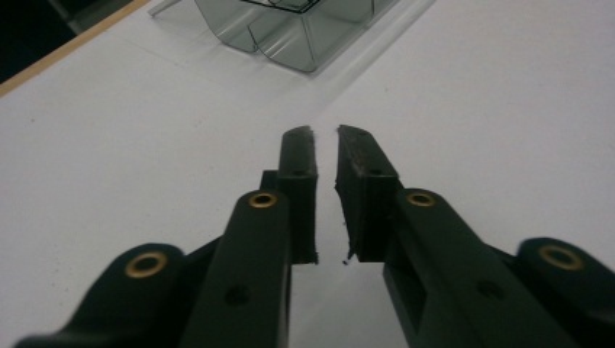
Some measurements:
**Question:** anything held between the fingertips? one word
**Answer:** No

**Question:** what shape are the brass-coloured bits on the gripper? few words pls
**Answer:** Small round rings

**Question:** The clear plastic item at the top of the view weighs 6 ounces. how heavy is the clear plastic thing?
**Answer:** It weighs 6 ounces.

**Question:** The box at 290,36 is less than 40 cm from camera, true? Answer yes or no.
**Answer:** Yes.

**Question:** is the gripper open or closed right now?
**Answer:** It's nearly closed, with just a narrow gap between the fingertips.

